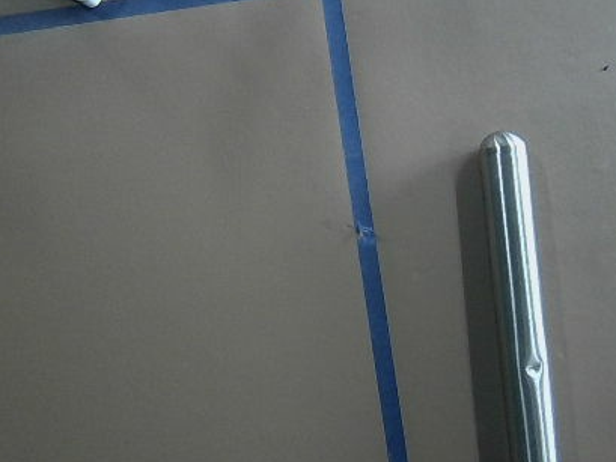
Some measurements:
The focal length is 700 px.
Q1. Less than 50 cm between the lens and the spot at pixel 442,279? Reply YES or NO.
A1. YES

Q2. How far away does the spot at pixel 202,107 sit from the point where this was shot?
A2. ~36.7 cm

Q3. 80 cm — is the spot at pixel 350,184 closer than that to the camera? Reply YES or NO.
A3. YES

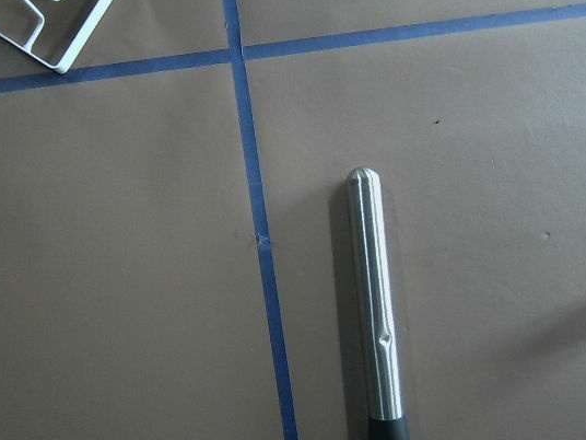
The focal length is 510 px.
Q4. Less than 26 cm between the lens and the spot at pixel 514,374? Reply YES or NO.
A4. NO

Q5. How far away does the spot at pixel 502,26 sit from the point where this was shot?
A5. ~37.7 cm

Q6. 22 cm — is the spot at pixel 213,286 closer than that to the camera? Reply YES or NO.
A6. NO

